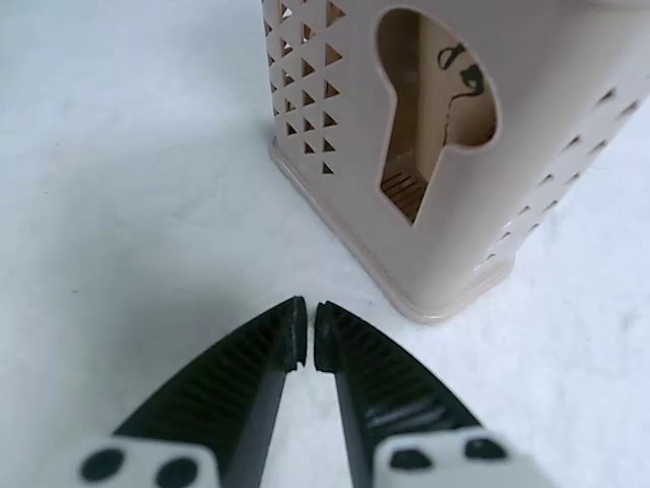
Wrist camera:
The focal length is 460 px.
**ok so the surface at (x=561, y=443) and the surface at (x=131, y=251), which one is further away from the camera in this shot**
The surface at (x=131, y=251)

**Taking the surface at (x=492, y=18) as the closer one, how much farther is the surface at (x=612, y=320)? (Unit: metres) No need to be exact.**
0.13 m

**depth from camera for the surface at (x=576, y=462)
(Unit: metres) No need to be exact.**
0.19 m

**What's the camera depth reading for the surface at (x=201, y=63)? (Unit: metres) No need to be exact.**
0.31 m

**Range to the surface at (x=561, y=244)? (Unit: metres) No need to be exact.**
0.25 m

